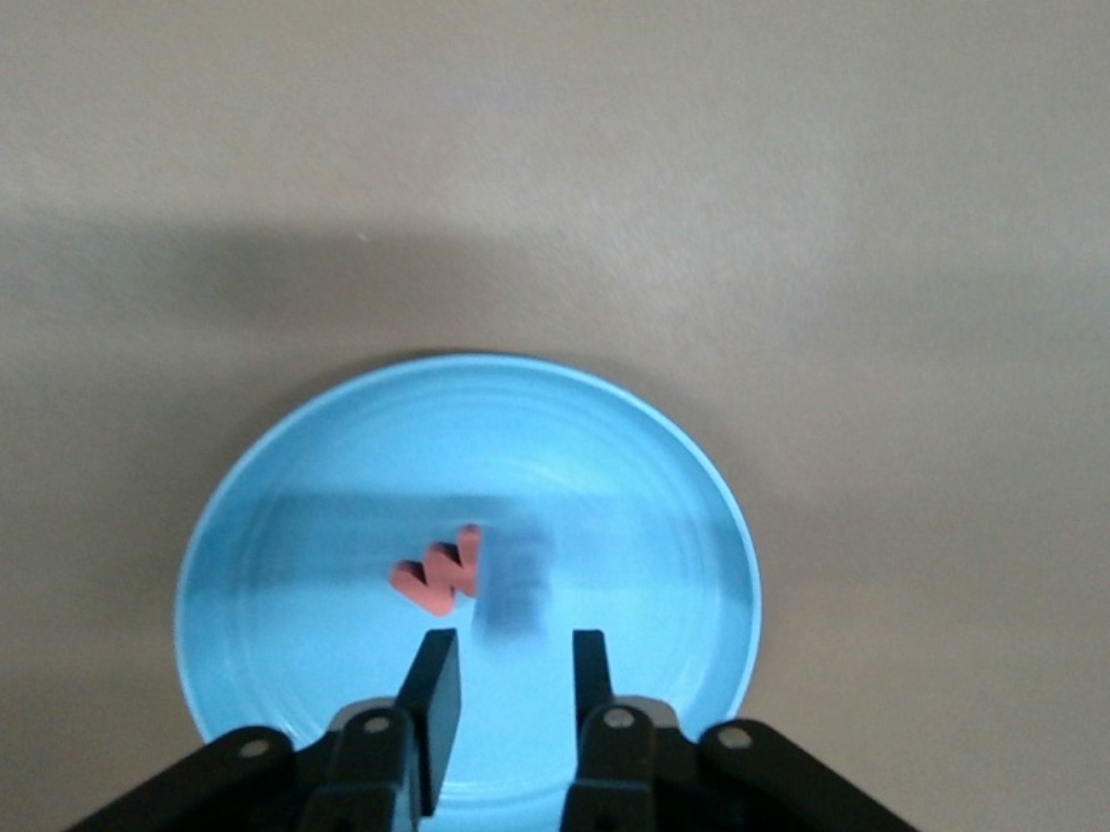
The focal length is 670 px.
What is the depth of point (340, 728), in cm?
11.6
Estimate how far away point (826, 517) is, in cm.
26.0
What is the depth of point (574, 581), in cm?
24.8
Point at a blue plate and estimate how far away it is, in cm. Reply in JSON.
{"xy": [614, 529], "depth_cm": 24.4}
